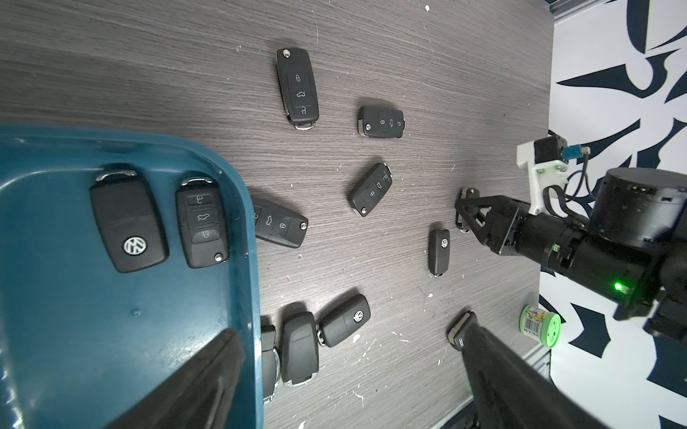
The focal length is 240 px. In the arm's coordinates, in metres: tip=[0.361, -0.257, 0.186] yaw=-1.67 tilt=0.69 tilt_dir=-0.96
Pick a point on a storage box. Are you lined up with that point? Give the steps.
Storage box: at (92, 315)
Going straight down, the gripper lands at: (259, 255)
Gap right in the image ≈ -0.118 m
Gap up in the image ≈ -0.026 m
Image right, in the arm's axes = (cos(yaw), sin(yaw)) = (cos(-1.67), sin(-1.67)) = (-0.099, -0.995)
Image up, in the arm's axes = (-sin(yaw), cos(yaw)) = (0.995, -0.099)
Move = gap right * image right + gap up * image up = -0.118 * (-0.099, -0.995) + (-0.026) * (0.995, -0.099) = (-0.014, 0.120) m
Goal = tip + move = (0.361, -0.257) + (-0.014, 0.120) = (0.347, -0.137) m
Length of the move = sqrt((-0.014)^2 + 0.120^2) = 0.121 m
Lined up (within 0.02 m)? 0.121 >= 0.02, so no
